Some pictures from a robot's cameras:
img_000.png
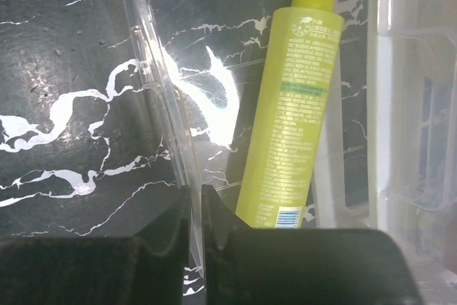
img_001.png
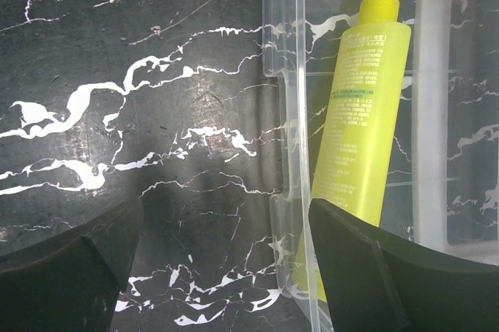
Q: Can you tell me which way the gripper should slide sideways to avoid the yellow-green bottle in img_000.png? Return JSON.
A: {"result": "left"}
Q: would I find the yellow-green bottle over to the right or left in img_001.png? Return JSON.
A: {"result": "right"}
